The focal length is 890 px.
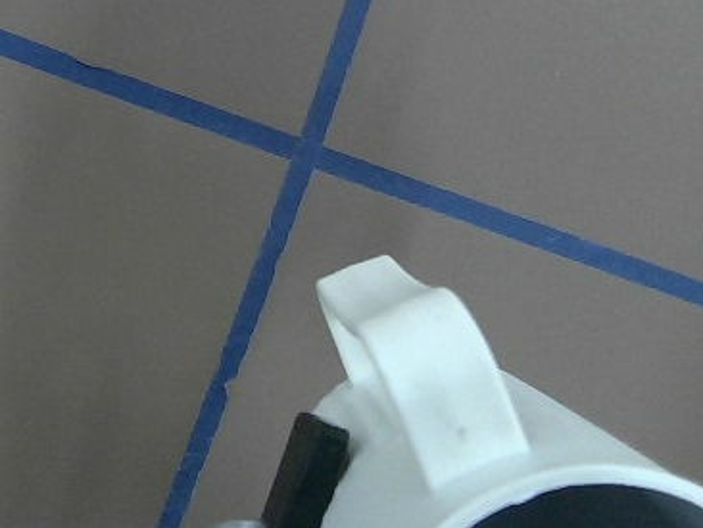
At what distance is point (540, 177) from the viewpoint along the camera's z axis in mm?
372

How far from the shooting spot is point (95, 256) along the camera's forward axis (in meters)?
0.357

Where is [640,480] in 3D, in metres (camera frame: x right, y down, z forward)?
(0.047, 0.035, 0.151)

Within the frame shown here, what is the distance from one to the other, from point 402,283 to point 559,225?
0.737ft

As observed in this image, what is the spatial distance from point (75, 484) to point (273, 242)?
0.432 feet

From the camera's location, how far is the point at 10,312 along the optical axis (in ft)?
1.170

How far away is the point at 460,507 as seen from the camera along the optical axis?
141 mm

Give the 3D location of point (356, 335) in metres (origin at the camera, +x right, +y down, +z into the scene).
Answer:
(0.001, 0.012, 0.152)

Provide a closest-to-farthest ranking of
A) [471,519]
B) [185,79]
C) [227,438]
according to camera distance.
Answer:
[471,519], [185,79], [227,438]

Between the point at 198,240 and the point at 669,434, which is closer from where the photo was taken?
the point at 198,240

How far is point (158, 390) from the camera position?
368mm

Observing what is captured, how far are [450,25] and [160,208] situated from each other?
137 millimetres

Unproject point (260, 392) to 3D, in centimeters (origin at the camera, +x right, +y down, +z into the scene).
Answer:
(-3.8, 5.4, 37.3)

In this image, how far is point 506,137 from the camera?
0.367m

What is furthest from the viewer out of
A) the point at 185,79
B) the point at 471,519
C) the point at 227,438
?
the point at 227,438

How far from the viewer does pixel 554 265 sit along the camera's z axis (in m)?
0.378

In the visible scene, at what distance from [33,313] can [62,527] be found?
0.092 meters

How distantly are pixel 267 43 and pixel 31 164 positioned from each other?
0.349 ft

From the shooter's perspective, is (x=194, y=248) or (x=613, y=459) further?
(x=194, y=248)

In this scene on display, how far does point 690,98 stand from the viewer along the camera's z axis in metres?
0.373

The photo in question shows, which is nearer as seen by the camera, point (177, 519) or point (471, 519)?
point (471, 519)

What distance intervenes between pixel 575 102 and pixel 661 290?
0.087m

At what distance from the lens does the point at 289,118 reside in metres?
0.357
